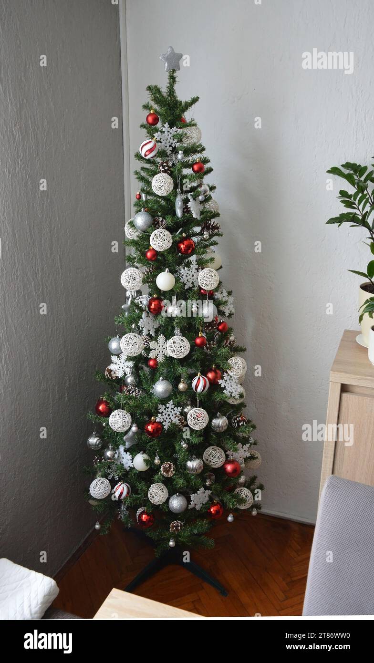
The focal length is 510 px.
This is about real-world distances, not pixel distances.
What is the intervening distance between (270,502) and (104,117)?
191cm

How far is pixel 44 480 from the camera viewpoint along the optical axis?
193 cm

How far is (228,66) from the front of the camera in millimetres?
2064

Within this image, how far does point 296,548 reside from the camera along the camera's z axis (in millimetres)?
2230

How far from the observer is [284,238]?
7.04ft

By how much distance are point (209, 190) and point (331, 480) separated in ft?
3.77

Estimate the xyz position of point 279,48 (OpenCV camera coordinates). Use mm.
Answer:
(359, -1100, 1970)

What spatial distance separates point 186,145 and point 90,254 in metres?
0.63

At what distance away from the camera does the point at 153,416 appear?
1.81 m

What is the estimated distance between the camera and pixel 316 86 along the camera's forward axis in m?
1.95

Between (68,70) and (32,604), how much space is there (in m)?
1.74

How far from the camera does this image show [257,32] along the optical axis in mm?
1990

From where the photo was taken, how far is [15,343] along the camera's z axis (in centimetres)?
171

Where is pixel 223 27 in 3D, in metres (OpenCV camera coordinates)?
(0.15, -1.22, 2.04)

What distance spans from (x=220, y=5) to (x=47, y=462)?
6.34 feet

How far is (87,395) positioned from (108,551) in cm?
69

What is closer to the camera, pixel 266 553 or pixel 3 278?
pixel 3 278

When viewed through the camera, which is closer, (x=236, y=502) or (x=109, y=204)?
(x=236, y=502)

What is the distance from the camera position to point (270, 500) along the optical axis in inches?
96.2

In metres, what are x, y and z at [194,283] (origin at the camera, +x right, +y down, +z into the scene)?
(0.03, -0.17, 1.78)
